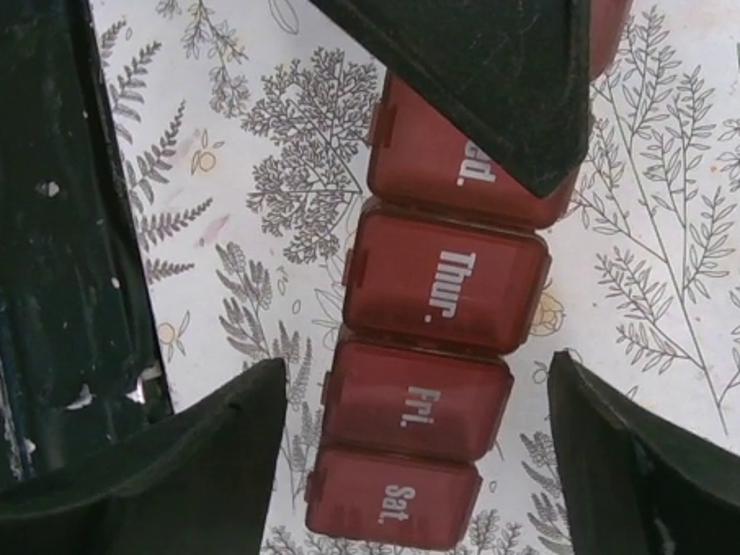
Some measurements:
Input: From where this photo was taken, how far away is the spot at pixel [561, 407] in m? Reply in plain English.
Output: The spot at pixel [561, 407] sits about 0.136 meters away.
Input: From where this photo was taken, how far away is the spot at pixel [510, 497] in m? Reply in plain English.
Output: The spot at pixel [510, 497] sits about 0.232 meters away.
Input: From where this photo was taken, how far away is the spot at pixel [463, 182] in m? Reply in plain English.
Output: The spot at pixel [463, 182] sits about 0.120 meters away.
